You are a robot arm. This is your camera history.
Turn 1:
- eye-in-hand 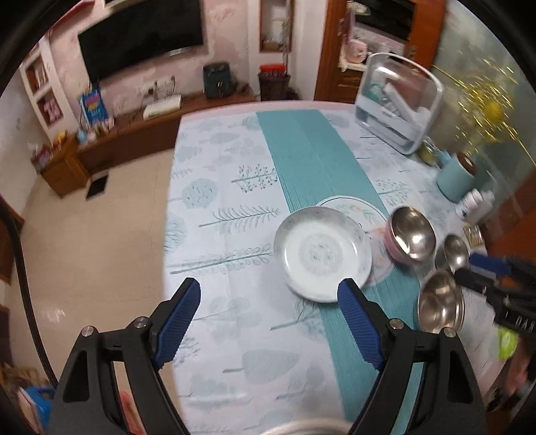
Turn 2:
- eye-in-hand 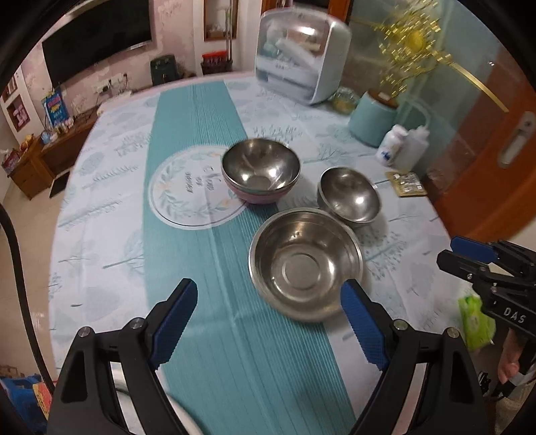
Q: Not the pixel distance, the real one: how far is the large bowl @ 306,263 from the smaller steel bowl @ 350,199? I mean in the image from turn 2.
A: 128 millimetres.
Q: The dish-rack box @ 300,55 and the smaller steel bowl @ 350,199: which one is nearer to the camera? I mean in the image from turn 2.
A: The smaller steel bowl.
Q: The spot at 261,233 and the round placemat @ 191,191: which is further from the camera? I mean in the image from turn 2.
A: The round placemat @ 191,191.
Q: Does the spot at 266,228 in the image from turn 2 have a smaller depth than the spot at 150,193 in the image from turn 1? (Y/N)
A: Y.
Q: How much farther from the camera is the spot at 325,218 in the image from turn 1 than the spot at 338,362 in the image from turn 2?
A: 163 millimetres.
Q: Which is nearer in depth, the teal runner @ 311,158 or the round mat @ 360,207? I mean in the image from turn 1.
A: The round mat.
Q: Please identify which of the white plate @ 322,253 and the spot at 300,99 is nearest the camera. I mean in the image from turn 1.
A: The white plate @ 322,253.
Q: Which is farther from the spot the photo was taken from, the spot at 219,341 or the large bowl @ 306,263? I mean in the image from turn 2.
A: The large bowl @ 306,263.
